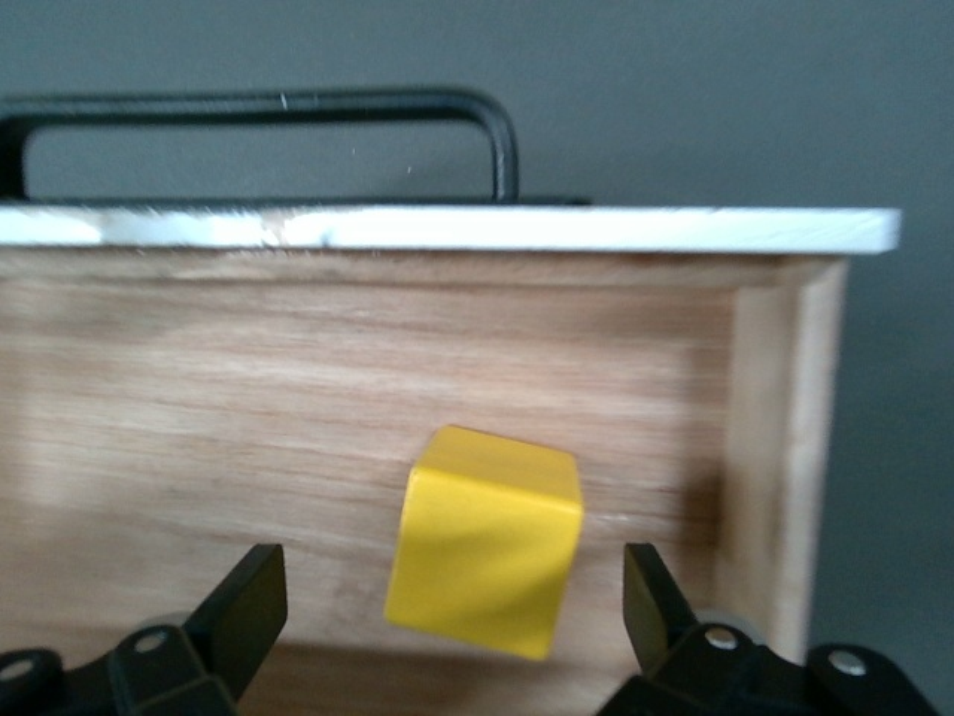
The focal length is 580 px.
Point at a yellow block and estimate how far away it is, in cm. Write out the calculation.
Position in the image: (492, 518)
Opposite edges: (402, 519), (571, 561)
Size in the image = sqrt((571 - 402)^2 + (561 - 519)^2) = 174 px
Actual size: about 4.9 cm
Depth = focal length * actual size / size in the image = 580 * 4.9 / 174 = 16.3 cm
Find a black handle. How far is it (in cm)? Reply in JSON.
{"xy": [403, 105], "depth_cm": 16.6}
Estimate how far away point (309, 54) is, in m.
0.298
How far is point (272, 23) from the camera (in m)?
0.296
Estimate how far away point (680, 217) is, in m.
0.129
